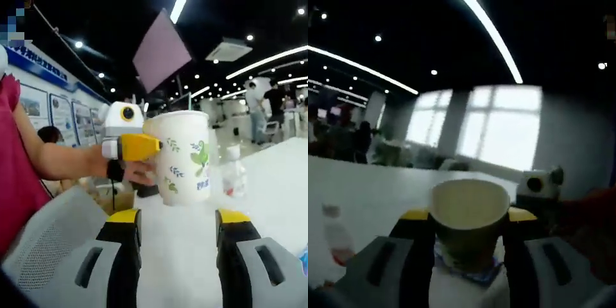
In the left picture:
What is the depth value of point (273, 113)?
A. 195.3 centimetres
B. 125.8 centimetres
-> A
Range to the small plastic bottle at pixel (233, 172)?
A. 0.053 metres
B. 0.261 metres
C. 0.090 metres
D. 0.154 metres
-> B
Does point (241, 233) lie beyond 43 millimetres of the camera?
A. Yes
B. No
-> A
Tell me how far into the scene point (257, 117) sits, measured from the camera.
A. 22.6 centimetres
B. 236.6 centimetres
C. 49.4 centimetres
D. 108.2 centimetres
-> B
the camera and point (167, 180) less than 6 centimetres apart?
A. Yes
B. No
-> B
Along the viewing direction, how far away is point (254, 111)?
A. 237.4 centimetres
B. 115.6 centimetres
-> A
